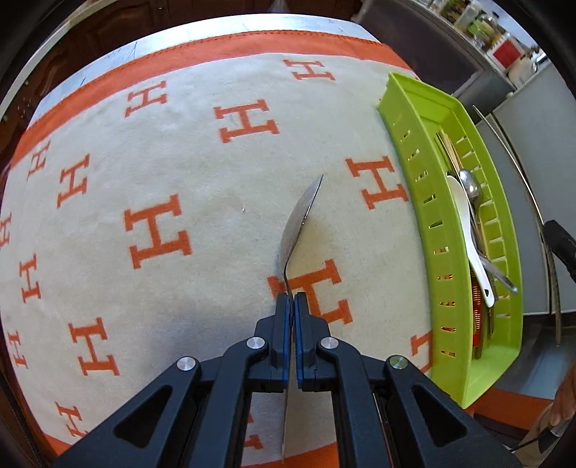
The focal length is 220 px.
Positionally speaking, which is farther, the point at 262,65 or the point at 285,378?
the point at 262,65

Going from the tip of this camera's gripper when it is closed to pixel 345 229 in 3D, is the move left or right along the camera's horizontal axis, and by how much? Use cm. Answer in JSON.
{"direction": "right", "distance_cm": 4.1}

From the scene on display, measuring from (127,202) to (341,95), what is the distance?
21.6 centimetres

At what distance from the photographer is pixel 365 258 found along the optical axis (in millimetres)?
150

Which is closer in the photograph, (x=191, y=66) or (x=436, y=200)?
(x=436, y=200)

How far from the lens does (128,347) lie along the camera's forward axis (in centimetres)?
11.3

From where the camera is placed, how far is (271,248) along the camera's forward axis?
14.2cm

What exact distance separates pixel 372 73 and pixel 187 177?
25.1cm

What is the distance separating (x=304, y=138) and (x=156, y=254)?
14.0cm

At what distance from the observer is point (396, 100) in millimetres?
151

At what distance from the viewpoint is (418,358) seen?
0.461 feet

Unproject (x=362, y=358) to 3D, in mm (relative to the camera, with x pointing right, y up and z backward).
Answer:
(28, -42, -70)

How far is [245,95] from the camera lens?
0.541 feet

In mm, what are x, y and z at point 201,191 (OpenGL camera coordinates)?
(-59, 36, -142)

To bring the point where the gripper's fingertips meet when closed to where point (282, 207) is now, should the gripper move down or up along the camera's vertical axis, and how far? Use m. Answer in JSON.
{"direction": "up", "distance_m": 0.059}

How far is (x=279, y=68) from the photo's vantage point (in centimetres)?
17.9

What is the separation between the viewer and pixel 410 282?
152 millimetres

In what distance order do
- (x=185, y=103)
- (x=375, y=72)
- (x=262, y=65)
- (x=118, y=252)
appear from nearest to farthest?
(x=118, y=252) → (x=185, y=103) → (x=262, y=65) → (x=375, y=72)

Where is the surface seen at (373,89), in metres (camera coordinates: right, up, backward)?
(0.100, 0.178, -0.194)

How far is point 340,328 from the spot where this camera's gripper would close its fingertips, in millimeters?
43

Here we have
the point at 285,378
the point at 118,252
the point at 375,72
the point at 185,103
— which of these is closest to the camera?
the point at 285,378

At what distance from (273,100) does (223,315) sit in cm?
17.9

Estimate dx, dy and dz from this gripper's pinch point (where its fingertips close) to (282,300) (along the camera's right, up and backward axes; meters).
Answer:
(-0.002, 0.006, 0.020)

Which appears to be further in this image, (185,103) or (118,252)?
(185,103)

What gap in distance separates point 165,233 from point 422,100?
0.280m

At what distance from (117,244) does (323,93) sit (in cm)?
22.2

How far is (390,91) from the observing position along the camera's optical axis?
154mm
